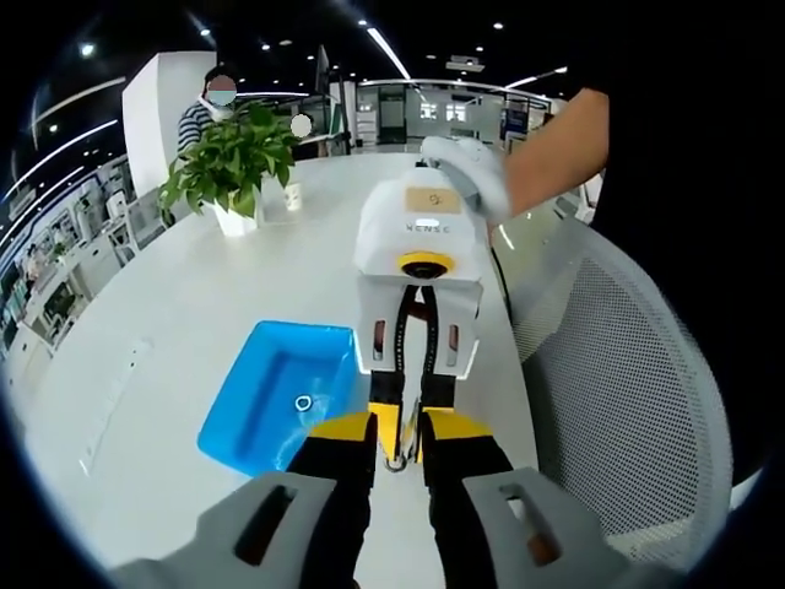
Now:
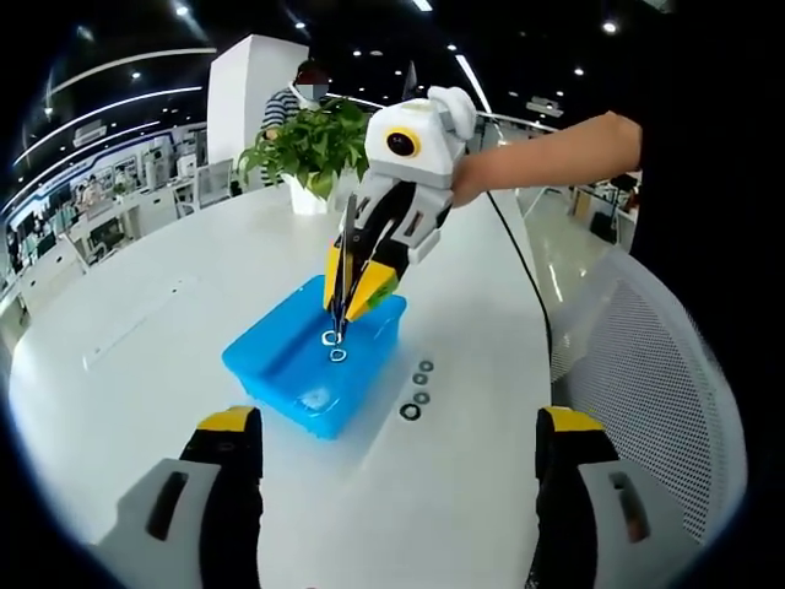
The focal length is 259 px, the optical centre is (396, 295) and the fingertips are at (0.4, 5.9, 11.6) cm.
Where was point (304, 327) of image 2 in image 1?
[261, 382]
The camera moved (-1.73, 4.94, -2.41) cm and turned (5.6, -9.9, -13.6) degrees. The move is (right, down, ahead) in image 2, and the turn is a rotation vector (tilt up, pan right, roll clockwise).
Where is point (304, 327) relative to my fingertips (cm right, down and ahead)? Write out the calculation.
In image 1: (261, 382)
Lens distortion: too large to triangulate
Depth by eye: about 29.6 cm
Right of the camera: about -11.0 cm
Down from the camera: about 3.8 cm
Offset = (right, down, depth) - fingertips = (-11.0, 3.8, 29.6) - (0.4, 5.9, 11.6) = (-11.4, -2.1, 18.0) cm
Would the fingertips close on that exact spot? no
